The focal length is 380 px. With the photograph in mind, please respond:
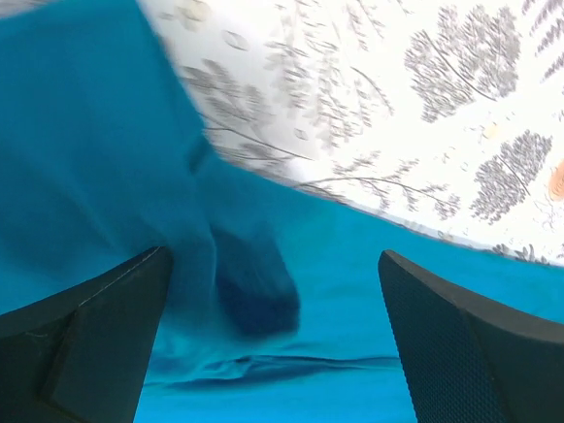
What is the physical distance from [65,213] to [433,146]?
0.563 ft

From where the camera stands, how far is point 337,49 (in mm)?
150

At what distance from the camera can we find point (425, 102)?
0.18 metres

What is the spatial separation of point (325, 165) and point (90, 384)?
0.13 m

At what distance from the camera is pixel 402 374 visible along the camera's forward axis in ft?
0.98

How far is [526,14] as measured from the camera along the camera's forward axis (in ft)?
0.57

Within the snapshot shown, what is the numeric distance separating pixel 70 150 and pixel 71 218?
27mm

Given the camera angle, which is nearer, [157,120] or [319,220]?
[157,120]

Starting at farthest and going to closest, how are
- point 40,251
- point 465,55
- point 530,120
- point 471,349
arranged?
point 530,120 → point 465,55 → point 40,251 → point 471,349

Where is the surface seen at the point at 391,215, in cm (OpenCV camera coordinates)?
(6.0, 0.2, 21.0)

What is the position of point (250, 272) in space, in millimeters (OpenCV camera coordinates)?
(-15, 30, 188)

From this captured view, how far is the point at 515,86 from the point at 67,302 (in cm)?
22.0

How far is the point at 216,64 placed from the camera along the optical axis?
136 mm

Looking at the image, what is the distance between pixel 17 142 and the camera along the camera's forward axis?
12.2 centimetres

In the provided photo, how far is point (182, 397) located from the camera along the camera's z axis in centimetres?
20.7

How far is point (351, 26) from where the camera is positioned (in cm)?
14.8

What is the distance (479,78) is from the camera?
0.604ft

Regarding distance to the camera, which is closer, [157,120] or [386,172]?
[157,120]

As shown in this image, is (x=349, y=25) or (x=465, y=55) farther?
(x=465, y=55)

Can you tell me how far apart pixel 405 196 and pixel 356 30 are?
9.3 centimetres

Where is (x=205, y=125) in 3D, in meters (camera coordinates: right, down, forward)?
(-0.029, -0.033, 0.145)

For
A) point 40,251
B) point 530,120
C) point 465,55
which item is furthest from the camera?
point 530,120

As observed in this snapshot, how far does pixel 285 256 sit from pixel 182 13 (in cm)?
11.9
